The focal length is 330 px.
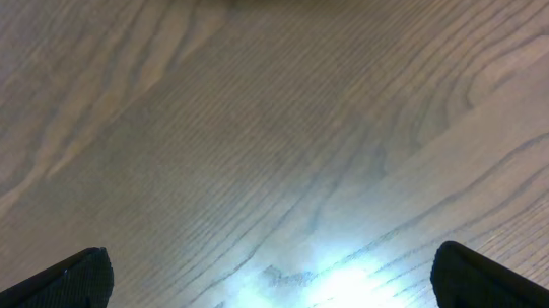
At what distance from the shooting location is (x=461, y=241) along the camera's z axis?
0.277 meters

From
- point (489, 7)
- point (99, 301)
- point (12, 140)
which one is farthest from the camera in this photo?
point (12, 140)

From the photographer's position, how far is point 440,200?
10.76 inches

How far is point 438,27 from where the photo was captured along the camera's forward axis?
0.257 meters

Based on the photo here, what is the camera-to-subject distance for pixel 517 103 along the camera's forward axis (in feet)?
0.861

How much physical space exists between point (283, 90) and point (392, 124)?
0.092 meters

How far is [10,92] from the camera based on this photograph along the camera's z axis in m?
0.273

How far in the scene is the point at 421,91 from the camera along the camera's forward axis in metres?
0.263

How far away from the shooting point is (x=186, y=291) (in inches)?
11.39

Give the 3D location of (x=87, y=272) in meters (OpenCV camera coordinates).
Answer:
(-0.048, 0.031, 0.084)

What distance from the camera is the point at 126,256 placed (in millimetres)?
287

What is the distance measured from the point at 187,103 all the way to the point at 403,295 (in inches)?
9.66

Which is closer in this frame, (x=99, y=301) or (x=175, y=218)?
(x=99, y=301)

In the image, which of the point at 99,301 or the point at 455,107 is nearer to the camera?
the point at 99,301

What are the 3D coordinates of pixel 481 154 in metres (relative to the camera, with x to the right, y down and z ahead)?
(0.168, 0.000, 0.268)

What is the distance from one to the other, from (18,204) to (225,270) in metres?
0.192

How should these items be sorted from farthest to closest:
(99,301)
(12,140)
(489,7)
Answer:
(12,140) → (489,7) → (99,301)

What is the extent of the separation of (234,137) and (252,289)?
13.3 centimetres

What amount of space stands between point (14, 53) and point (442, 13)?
13.77 inches

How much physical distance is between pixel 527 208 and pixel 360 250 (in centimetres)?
14.0

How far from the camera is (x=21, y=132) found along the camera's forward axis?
0.906 ft

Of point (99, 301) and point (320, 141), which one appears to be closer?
point (99, 301)

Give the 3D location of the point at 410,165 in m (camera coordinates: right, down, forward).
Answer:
(0.111, 0.010, 0.270)
